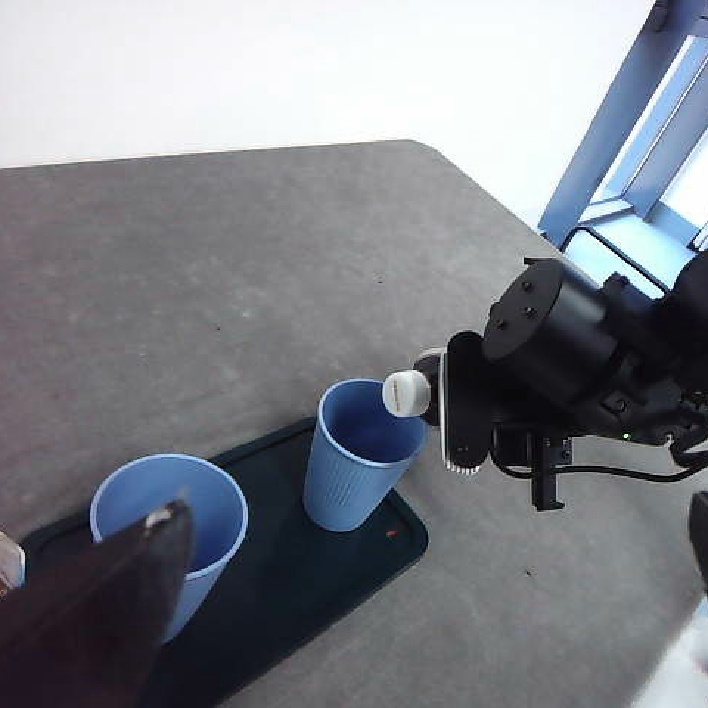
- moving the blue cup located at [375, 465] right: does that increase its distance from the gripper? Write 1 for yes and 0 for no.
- 0
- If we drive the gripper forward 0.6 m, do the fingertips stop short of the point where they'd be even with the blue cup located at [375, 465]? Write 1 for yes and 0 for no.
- 0
